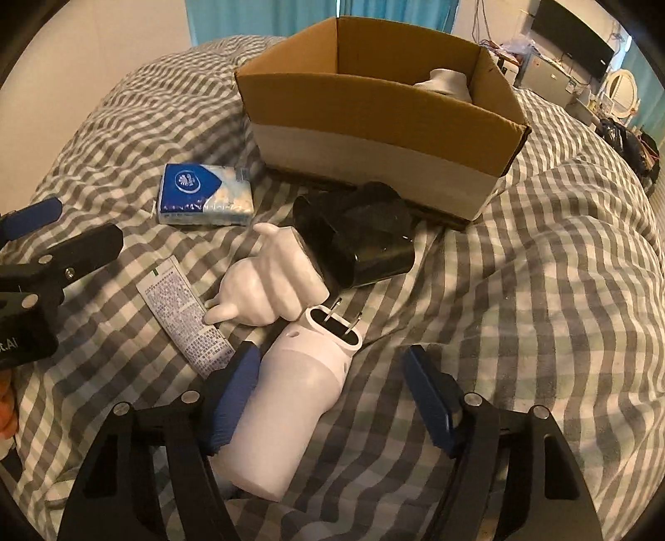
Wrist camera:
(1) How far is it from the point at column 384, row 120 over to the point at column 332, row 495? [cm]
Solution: 18.8 centimetres
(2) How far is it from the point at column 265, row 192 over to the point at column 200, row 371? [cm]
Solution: 15.3 centimetres
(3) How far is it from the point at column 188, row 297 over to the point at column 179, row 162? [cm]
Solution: 12.8 centimetres
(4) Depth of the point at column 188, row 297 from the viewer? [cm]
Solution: 13.9 centimetres
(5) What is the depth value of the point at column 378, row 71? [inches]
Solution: 9.8 inches
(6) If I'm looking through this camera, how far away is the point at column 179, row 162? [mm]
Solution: 178 millimetres
